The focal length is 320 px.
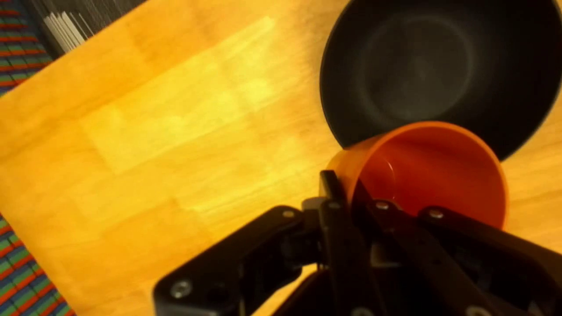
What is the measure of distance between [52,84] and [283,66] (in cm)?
29.0

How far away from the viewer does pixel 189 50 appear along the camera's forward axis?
35.1 centimetres

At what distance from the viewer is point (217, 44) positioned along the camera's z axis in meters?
0.343

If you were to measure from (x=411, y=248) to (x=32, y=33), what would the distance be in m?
1.413

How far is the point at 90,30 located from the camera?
3.652 feet

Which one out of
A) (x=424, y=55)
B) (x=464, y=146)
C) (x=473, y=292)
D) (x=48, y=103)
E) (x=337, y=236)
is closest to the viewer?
(x=473, y=292)

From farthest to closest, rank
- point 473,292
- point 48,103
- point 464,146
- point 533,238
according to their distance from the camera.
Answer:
point 48,103, point 533,238, point 464,146, point 473,292

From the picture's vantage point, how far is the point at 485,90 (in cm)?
29.2

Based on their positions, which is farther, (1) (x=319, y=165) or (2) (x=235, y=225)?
(2) (x=235, y=225)

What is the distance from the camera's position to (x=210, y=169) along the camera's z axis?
399 millimetres

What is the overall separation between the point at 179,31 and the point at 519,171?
387 mm

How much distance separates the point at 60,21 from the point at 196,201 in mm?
1102

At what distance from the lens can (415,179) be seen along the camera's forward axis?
0.206 metres

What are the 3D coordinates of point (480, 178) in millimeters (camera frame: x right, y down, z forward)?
(97, 10, 158)

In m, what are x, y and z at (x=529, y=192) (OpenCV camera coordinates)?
(0.261, 0.035, 0.341)

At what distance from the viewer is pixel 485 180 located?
0.156 m

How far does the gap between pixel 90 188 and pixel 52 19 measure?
3.339 feet

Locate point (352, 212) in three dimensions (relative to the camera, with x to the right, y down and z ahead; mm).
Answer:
(31, 24, 143)

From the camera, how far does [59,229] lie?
48.0 cm

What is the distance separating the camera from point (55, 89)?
39.9 cm

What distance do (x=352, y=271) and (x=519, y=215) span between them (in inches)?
14.20

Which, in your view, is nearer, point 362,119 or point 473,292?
point 473,292

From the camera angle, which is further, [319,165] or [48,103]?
[48,103]
